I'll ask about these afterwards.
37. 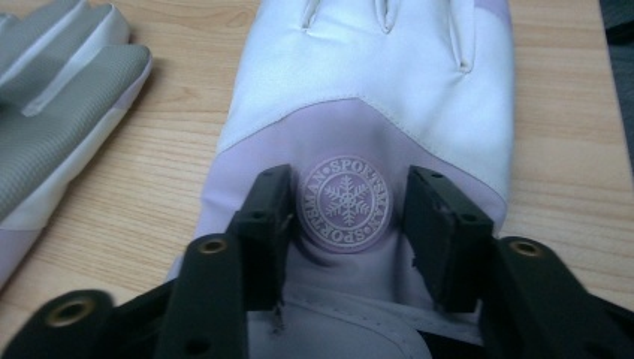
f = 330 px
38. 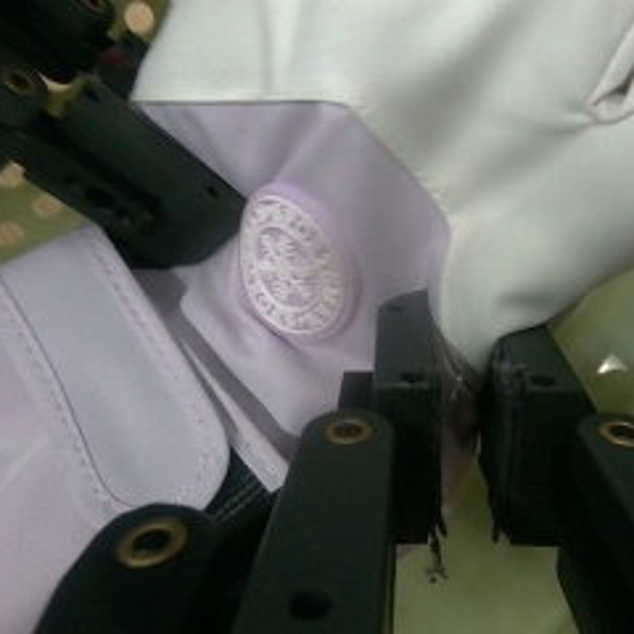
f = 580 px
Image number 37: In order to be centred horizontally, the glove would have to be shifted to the right.
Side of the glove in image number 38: right.
